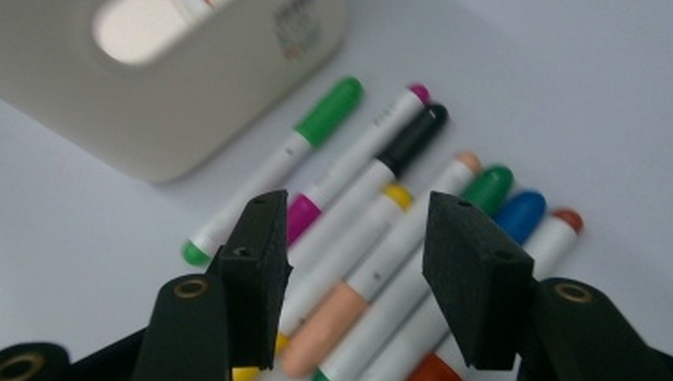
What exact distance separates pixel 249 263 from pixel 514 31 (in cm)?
23.2

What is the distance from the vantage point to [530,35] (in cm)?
23.5

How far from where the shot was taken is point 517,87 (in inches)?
8.75

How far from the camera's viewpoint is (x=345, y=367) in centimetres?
16.8

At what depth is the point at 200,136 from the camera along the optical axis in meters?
0.208

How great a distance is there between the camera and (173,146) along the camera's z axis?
0.658 feet

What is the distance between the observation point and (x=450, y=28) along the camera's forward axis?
24.6cm

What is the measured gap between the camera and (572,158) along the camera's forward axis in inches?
7.97

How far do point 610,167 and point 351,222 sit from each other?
0.425ft

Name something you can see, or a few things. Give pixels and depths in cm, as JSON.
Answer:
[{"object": "green-capped marker", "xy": [329, 111], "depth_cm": 21.9}, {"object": "bin", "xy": [207, 75], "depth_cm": 18.1}]

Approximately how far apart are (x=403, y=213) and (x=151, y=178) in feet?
0.458

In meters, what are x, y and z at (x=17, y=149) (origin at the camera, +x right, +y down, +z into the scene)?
(-0.222, -0.028, 0.262)

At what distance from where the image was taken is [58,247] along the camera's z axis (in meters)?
0.226

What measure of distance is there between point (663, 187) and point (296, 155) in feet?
0.581

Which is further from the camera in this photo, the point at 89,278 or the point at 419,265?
the point at 89,278

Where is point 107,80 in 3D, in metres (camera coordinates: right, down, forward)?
(-0.089, -0.043, 0.149)

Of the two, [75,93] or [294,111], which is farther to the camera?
[294,111]

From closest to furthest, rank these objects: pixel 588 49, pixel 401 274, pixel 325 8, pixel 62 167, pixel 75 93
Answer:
pixel 75 93 → pixel 401 274 → pixel 325 8 → pixel 588 49 → pixel 62 167
